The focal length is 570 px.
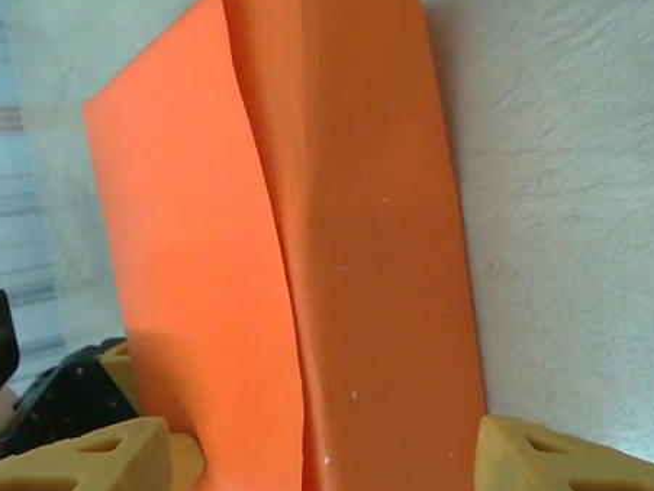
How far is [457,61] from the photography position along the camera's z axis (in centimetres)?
17.7

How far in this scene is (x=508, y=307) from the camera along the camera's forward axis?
18.1 centimetres

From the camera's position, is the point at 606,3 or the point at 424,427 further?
the point at 424,427

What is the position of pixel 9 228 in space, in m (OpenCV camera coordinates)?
(-0.396, -0.022, 0.704)

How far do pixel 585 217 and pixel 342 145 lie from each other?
6.9 cm

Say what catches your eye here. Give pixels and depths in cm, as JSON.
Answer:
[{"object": "paper", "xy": [295, 254], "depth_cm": 14.7}]

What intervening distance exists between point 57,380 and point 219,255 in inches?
6.51

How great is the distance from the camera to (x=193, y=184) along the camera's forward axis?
6.94 inches

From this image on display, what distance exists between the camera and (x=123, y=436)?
83mm

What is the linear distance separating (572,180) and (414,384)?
73 mm

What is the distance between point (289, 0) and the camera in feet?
0.458

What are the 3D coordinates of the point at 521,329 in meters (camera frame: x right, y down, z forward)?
(0.060, 0.026, 0.178)

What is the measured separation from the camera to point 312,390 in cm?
15.0

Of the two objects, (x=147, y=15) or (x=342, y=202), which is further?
(x=147, y=15)

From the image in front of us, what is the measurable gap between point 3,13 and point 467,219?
27.33 inches

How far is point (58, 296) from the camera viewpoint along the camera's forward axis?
70.4cm

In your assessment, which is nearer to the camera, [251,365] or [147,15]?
[251,365]

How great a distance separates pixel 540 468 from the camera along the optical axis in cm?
7.3
